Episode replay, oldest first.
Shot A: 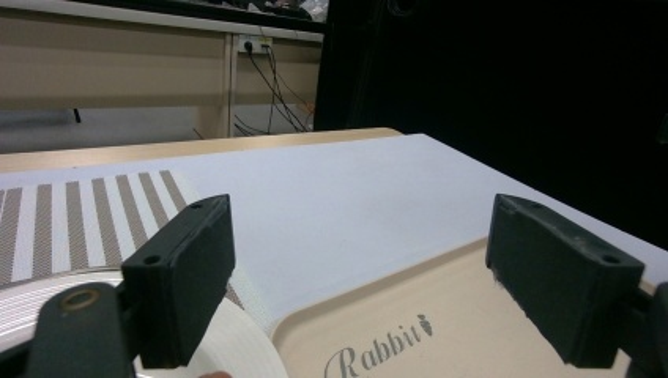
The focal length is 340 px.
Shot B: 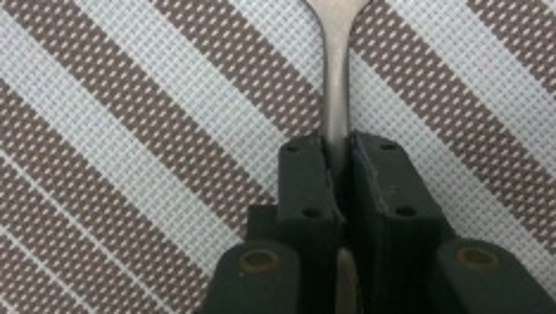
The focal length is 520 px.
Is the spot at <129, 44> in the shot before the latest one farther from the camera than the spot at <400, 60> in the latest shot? Yes.
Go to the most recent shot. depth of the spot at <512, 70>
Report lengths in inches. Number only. 4.2
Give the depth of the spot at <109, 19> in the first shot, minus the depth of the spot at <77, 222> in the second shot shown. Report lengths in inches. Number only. 42.3
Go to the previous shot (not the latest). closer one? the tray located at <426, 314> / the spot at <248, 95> tray located at <426, 314>
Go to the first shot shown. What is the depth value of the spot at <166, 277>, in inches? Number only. 2.5
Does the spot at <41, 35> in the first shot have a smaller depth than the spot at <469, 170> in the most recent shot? No.
